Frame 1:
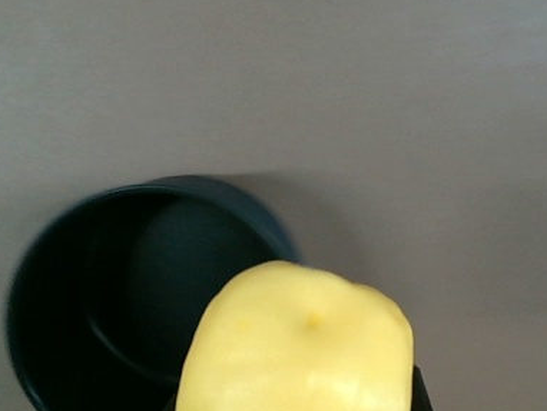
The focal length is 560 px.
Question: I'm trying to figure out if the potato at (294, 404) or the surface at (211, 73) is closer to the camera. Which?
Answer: potato at (294, 404)

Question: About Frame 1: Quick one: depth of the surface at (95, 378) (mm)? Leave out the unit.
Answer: 379

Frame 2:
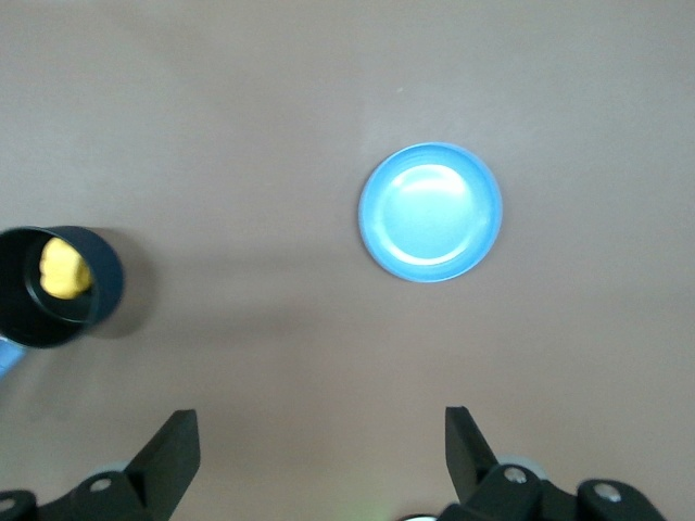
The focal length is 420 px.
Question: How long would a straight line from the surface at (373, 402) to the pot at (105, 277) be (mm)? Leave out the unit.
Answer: 439

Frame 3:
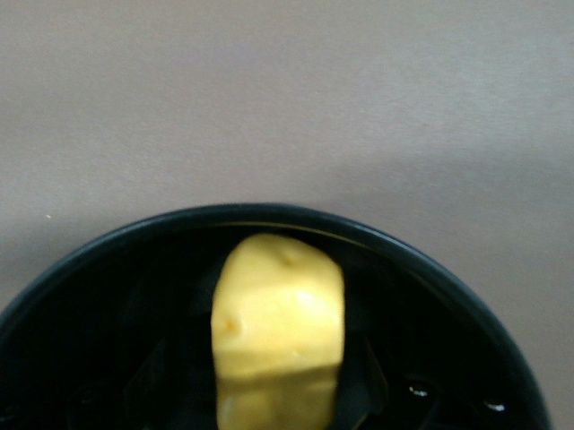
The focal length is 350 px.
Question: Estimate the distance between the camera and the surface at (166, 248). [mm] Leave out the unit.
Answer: 156

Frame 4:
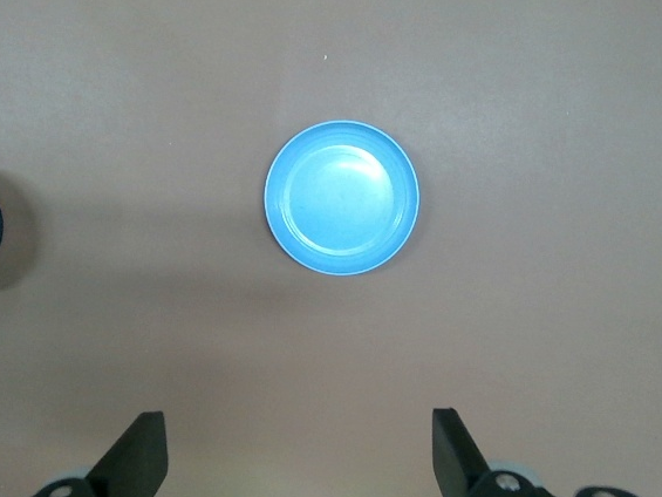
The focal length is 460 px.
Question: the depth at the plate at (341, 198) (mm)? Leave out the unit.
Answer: 598

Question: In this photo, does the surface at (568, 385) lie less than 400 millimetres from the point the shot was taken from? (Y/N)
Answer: N.

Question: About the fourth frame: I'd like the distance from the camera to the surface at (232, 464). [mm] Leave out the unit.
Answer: 686

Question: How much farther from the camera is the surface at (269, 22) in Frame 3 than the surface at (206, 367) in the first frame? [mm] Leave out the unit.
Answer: 37

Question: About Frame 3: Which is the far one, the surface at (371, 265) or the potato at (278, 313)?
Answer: surface at (371, 265)

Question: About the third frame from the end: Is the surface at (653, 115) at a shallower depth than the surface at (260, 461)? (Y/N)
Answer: Y.

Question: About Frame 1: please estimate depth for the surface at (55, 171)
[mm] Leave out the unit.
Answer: 398

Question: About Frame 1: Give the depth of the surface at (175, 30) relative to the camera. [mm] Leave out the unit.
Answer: 373

